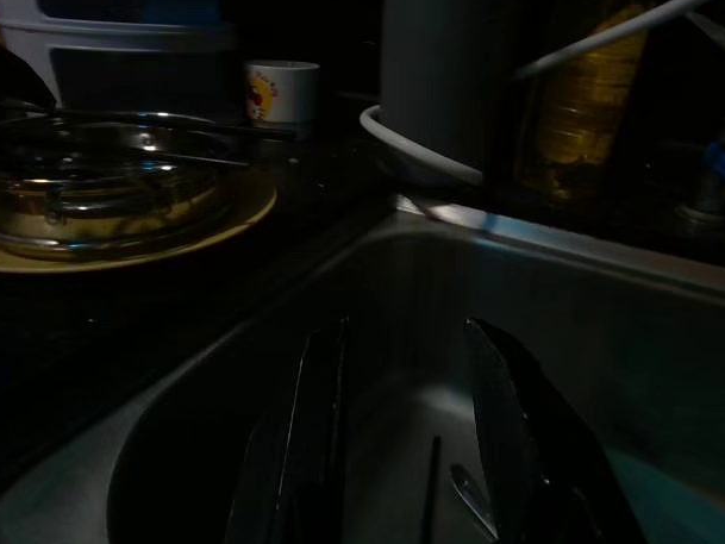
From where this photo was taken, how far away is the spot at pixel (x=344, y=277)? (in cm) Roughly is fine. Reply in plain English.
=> The z-distance from the camera to the spot at pixel (x=344, y=277) is 38 centimetres.
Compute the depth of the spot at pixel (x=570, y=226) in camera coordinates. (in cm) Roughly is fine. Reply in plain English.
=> The spot at pixel (x=570, y=226) has a depth from the camera of 40 centimetres.
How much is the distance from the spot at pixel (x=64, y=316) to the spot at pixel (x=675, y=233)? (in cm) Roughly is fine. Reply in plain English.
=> Measured point to point, the spot at pixel (x=64, y=316) and the spot at pixel (x=675, y=233) are 42 centimetres apart.
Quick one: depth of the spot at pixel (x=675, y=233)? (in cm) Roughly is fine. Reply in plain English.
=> From where the picture was taken, the spot at pixel (x=675, y=233) is about 37 centimetres away.
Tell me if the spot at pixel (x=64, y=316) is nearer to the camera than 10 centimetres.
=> No.
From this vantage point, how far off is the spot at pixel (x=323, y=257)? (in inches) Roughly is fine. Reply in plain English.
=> From the lens, the spot at pixel (x=323, y=257) is about 14 inches away.
